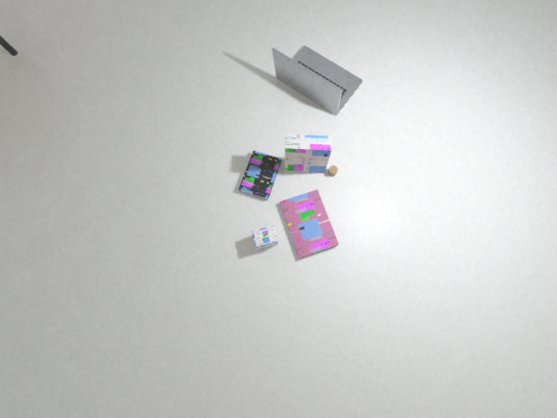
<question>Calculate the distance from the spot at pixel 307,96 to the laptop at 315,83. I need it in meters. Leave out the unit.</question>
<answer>0.14</answer>
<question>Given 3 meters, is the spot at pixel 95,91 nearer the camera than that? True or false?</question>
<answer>true</answer>
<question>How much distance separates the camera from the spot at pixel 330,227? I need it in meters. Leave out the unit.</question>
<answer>1.29</answer>
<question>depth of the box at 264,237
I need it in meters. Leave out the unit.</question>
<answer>1.23</answer>
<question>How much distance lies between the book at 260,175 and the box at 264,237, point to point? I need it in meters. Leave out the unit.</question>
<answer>0.27</answer>
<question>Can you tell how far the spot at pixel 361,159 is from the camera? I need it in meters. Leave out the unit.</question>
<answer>1.39</answer>
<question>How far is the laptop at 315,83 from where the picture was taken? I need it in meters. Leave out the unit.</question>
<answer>1.31</answer>
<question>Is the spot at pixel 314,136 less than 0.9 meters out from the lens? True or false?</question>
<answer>false</answer>
